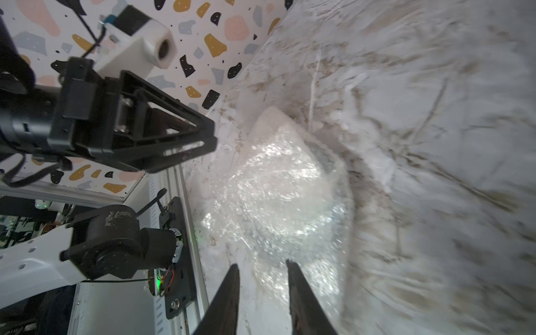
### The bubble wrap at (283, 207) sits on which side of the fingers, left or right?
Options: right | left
right

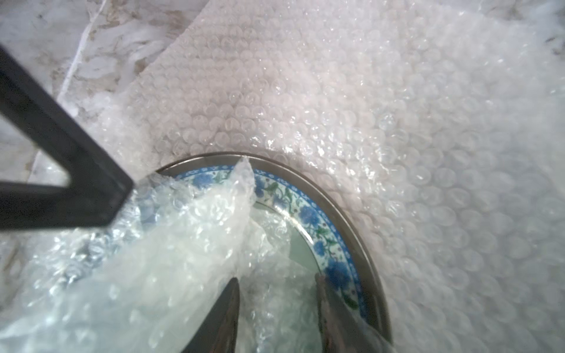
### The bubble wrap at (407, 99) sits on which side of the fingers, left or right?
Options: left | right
right

